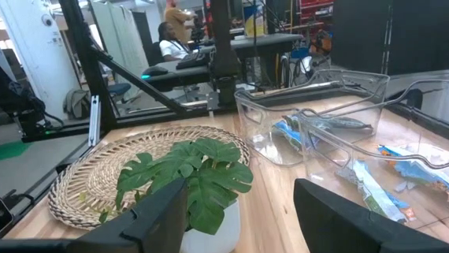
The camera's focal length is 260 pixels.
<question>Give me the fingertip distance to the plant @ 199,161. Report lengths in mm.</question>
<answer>122 millimeters</answer>
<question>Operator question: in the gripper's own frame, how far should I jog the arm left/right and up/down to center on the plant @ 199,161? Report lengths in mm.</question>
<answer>27 millimeters to the left, then 39 millimeters down</answer>
